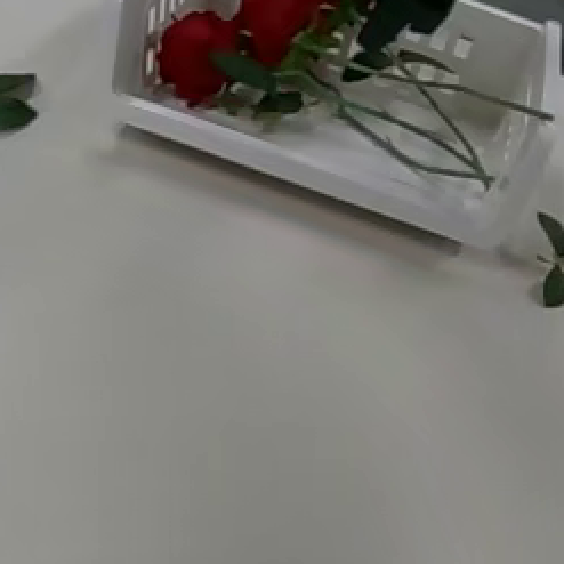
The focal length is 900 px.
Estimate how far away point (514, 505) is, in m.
0.564
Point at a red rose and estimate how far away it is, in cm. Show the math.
Pixel: (186, 51)
Endpoints: (182, 99), (208, 12)
Size in the image = √((208 - 182)² + (99 - 12)²) = 91 px
Actual size ≈ 7.7 cm
Distance from the camera = focal length × actual size / size in the image = 900 × 7.7 / 91 = 76.2 cm
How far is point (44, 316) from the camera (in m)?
0.582
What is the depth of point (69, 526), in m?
0.477
